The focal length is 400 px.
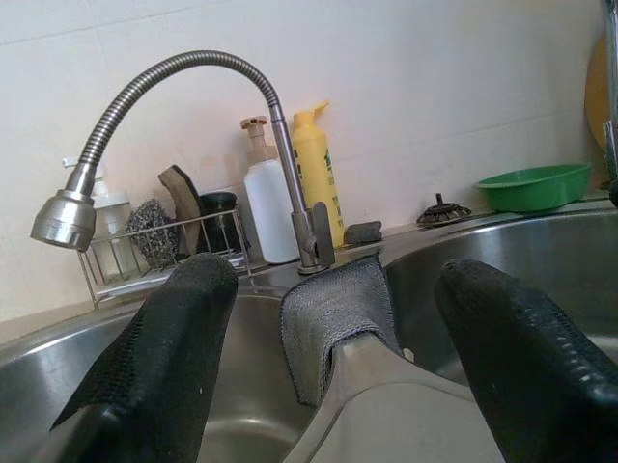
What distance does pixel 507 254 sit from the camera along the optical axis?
50.0cm

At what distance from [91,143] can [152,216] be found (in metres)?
0.18

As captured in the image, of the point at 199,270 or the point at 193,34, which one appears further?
the point at 193,34

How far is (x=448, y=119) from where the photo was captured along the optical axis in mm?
584

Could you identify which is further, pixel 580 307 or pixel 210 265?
pixel 580 307

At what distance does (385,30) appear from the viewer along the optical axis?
21.93 inches

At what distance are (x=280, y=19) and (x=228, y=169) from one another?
219mm

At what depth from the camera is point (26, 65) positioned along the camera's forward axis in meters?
0.52

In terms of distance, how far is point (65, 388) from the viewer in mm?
430

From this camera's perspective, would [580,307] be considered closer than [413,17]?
Yes

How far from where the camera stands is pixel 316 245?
1.445 feet

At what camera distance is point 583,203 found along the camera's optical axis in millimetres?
488

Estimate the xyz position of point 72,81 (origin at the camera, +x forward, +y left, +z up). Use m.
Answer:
(0.522, 0.319, 0.200)

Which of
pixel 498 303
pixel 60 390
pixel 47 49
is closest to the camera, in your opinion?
pixel 498 303

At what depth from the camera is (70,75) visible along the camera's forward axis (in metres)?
0.52

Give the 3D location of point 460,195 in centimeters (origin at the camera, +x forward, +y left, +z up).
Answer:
(60.2, -23.0, 5.5)

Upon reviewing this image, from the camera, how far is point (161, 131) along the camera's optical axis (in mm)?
540

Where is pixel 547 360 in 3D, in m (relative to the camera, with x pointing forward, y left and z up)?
(0.062, -0.038, -0.021)

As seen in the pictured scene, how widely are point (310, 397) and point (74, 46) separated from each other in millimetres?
532

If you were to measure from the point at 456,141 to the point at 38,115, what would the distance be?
0.59m

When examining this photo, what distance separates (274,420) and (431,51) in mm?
543

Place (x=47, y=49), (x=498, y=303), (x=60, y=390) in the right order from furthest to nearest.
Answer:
1. (x=47, y=49)
2. (x=60, y=390)
3. (x=498, y=303)
